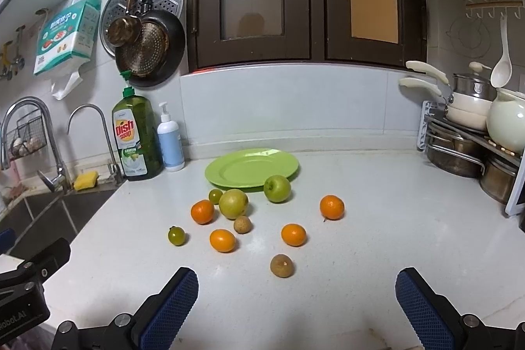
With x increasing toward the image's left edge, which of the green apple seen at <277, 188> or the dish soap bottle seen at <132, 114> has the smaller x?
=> the green apple
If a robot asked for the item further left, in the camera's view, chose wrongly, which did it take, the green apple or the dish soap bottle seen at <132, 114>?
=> the green apple
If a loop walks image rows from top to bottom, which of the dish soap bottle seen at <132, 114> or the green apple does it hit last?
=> the green apple
